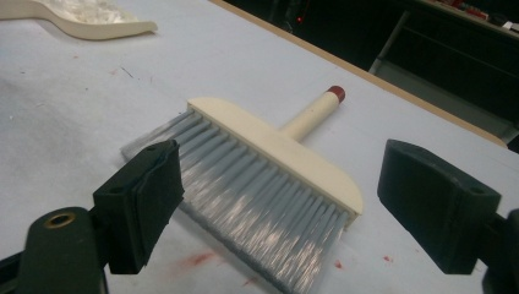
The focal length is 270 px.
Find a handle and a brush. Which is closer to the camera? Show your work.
Handle: at (321, 107), depth ~ 27.6 cm
Brush: at (274, 201), depth ~ 17.9 cm
Depths: 17.9 < 27.6
Answer: brush
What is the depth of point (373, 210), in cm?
21.7
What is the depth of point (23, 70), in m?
0.232
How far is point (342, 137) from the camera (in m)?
0.282
